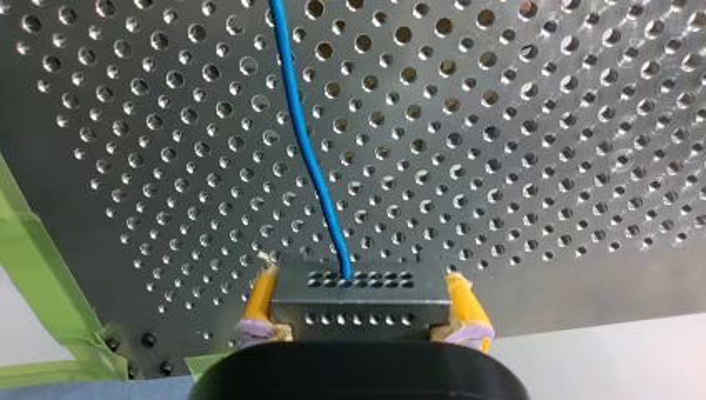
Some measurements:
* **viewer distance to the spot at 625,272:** 32 centimetres.
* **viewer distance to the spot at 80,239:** 32 centimetres.
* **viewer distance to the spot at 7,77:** 26 centimetres.
